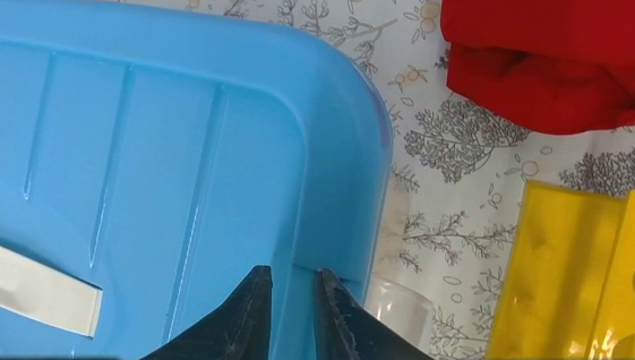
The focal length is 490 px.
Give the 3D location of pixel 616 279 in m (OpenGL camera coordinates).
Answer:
(0.122, -0.041, -0.202)

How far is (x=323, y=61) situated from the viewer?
0.156 m

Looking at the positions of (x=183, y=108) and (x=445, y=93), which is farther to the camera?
(x=445, y=93)

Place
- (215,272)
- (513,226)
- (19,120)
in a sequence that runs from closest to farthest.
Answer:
1. (215,272)
2. (19,120)
3. (513,226)

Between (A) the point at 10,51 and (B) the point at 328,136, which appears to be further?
(A) the point at 10,51

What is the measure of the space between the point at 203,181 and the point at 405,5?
0.746ft

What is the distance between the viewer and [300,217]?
15.3cm

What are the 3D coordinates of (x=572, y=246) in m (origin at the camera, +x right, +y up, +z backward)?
(0.141, -0.037, -0.276)

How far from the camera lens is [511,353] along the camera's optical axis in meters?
0.282

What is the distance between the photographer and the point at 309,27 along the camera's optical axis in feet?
1.207

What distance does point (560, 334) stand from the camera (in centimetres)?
27.2

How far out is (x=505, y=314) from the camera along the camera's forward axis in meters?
0.289

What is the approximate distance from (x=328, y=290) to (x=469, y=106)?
233 mm

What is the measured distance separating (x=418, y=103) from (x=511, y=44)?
0.247 feet

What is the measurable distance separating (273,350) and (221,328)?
66 millimetres

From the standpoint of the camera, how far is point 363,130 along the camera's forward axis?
5.96 inches

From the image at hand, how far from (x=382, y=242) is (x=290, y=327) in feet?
0.613

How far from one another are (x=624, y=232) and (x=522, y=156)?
10.7 centimetres

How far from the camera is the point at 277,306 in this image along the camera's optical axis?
0.505 feet

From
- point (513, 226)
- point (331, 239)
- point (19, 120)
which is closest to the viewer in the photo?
point (331, 239)

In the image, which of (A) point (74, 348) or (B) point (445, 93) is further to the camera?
(B) point (445, 93)

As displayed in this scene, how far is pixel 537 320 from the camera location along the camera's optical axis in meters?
0.279

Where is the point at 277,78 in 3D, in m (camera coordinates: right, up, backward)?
(-0.013, 0.032, -0.159)
